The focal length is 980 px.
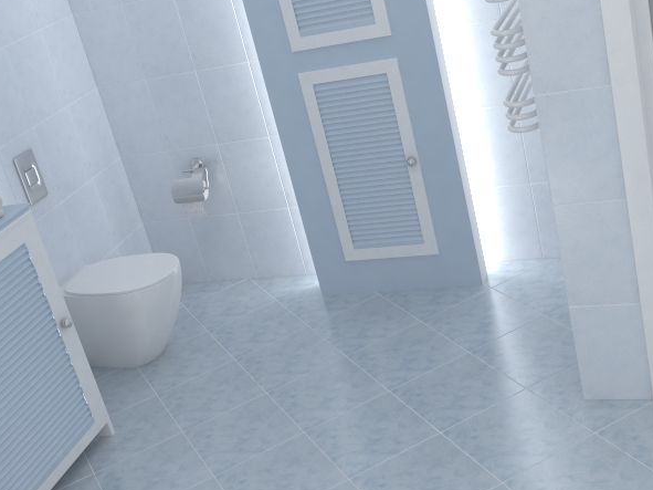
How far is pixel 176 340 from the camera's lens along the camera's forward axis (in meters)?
4.14

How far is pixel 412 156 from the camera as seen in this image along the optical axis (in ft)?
12.4

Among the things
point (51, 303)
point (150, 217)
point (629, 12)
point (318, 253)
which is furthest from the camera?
point (150, 217)

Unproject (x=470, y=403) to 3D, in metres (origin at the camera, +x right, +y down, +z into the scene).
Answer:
(0.47, 0.51, 3.21)

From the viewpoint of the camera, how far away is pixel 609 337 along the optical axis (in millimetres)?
2959

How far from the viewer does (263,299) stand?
169 inches

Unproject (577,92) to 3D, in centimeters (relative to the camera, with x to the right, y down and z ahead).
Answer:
(68, -41, 266)

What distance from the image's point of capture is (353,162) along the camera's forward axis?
12.7ft

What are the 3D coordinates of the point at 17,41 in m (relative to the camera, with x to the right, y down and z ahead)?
(-1.23, -0.81, 3.85)

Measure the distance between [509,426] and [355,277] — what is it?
123 centimetres

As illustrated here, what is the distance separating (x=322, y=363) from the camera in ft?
12.1

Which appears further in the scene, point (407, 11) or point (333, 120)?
point (333, 120)

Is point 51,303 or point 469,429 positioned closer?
point 469,429

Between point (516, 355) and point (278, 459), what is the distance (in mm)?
898

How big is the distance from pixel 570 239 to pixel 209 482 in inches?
53.8

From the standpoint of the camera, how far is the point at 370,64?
12.0 feet

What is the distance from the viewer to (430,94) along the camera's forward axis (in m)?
3.64

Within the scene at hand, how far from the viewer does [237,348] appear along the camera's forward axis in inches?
155

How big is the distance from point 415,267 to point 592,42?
5.17 ft

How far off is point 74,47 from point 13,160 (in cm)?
68

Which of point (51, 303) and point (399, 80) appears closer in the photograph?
point (51, 303)

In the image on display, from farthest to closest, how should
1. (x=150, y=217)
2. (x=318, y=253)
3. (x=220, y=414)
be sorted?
(x=150, y=217) → (x=318, y=253) → (x=220, y=414)

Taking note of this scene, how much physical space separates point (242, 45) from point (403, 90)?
76 cm
